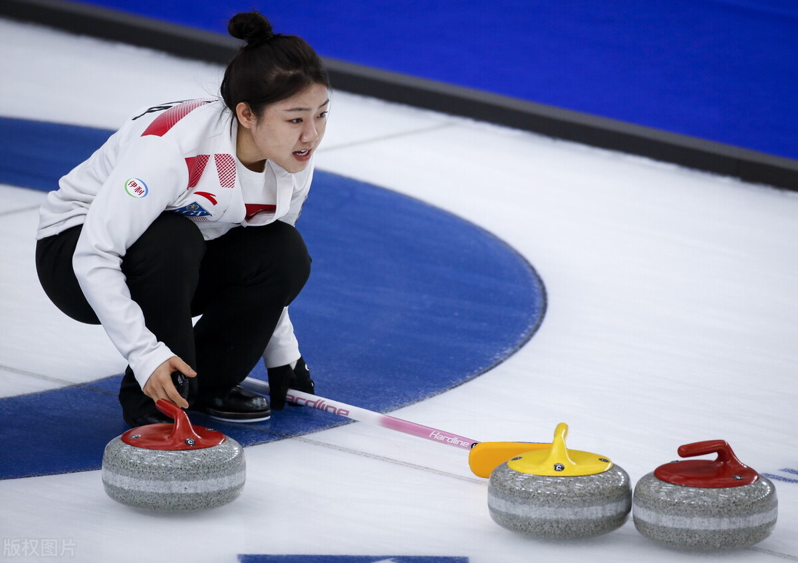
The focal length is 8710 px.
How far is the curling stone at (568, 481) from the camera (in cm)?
1723.8
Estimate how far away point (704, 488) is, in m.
17.200
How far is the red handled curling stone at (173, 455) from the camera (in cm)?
1727.2
